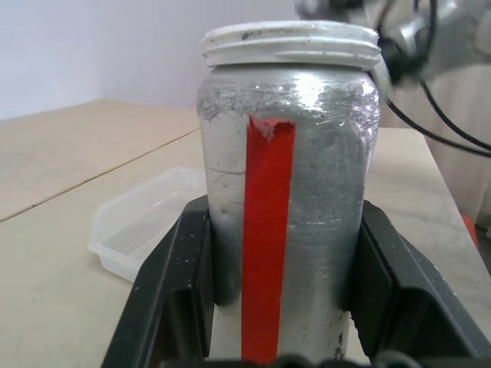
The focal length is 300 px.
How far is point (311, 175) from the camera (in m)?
0.061
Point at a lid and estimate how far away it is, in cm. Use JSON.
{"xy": [287, 41], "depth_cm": 5.8}
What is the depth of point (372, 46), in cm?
6.3
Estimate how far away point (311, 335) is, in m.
0.075
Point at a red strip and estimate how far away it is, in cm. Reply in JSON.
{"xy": [270, 146], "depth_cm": 5.9}
